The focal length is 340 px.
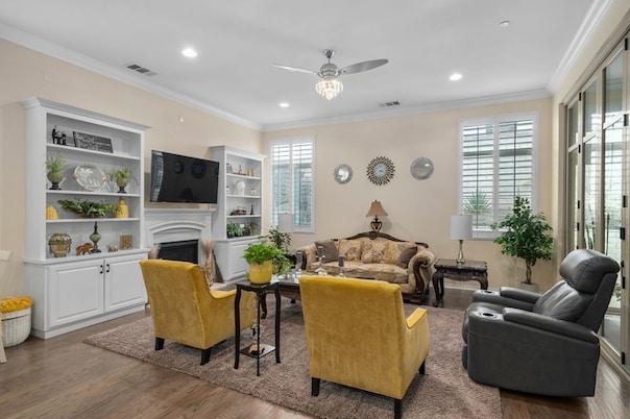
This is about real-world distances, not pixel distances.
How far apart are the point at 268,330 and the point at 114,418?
5.85 feet

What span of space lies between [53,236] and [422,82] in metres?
5.16

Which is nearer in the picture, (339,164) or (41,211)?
(41,211)

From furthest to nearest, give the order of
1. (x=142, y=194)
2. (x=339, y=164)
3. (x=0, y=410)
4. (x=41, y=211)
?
(x=339, y=164) → (x=142, y=194) → (x=41, y=211) → (x=0, y=410)

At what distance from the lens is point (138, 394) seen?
2.58m

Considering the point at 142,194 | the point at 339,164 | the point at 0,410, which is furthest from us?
the point at 339,164

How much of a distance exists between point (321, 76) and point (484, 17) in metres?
1.71

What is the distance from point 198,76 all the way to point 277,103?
1.55 meters

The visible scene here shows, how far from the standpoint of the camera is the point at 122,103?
4875mm

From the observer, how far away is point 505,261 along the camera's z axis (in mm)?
5589

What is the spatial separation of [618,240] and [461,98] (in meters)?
3.55

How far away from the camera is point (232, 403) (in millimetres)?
2458

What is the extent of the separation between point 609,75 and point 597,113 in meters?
0.39

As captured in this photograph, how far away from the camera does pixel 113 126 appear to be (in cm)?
440

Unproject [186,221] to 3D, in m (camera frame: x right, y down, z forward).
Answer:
(-2.14, 0.20, 5.74)

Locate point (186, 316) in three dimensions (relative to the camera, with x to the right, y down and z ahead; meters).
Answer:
(-1.15, 0.95, 3.06)

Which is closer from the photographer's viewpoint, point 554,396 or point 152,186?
point 554,396

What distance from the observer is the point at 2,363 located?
3.06 metres

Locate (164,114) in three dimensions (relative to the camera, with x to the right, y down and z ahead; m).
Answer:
(-2.39, -1.52, 5.49)

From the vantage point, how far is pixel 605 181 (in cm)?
323

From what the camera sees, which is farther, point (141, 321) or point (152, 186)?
point (152, 186)

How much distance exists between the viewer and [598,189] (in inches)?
135

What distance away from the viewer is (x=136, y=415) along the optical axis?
91.6 inches
